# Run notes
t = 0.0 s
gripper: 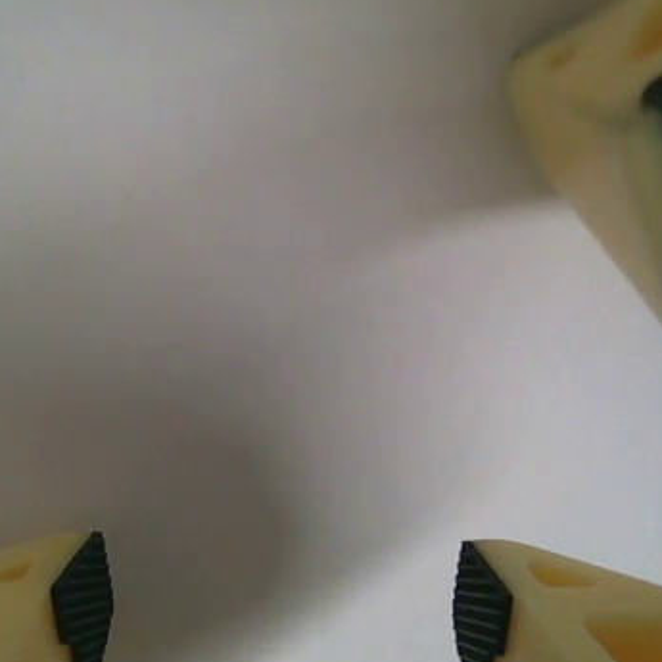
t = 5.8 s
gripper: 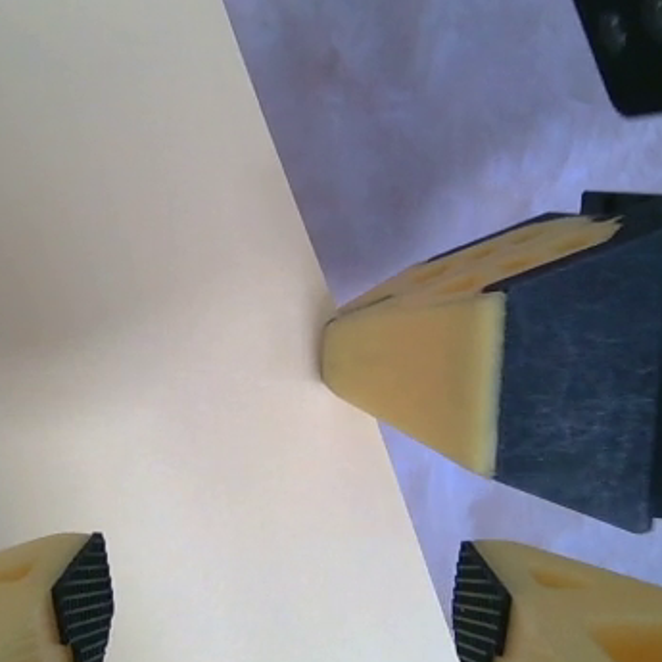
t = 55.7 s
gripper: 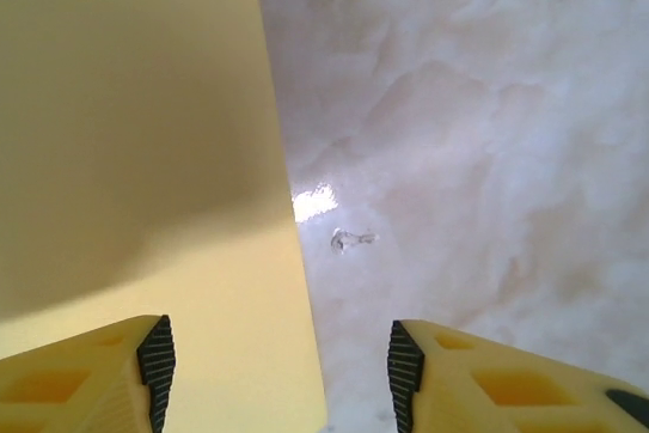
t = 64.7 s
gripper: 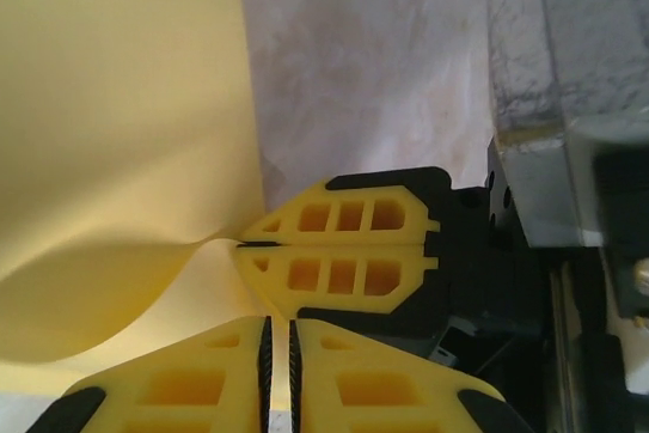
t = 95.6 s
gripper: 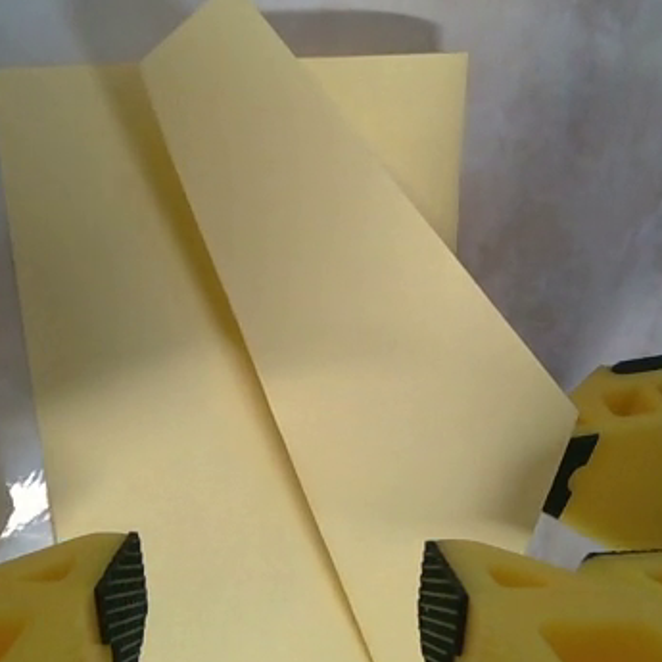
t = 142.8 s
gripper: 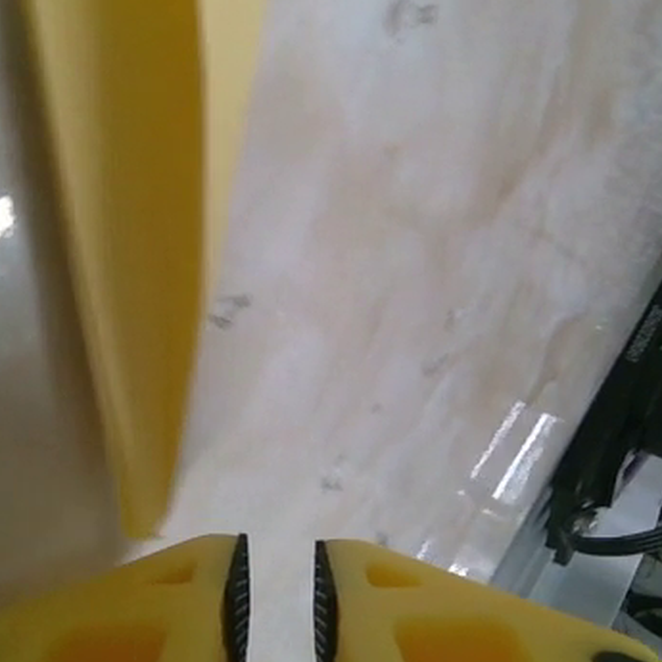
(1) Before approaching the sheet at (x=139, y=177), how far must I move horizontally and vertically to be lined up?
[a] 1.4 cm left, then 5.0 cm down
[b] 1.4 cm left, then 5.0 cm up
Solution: [b]
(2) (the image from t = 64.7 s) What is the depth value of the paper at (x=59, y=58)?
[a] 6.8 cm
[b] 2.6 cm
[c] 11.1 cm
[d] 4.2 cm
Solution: [c]
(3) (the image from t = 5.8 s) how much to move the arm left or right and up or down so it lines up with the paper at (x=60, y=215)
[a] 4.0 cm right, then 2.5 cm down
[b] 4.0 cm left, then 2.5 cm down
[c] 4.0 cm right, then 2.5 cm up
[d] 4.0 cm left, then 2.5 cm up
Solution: [d]
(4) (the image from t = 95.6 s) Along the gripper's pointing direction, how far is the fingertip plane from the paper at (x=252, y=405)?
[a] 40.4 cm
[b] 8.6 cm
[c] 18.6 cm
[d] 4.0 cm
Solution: [d]
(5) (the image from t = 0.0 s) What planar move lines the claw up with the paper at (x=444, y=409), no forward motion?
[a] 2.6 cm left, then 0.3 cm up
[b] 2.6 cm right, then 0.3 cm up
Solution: [b]
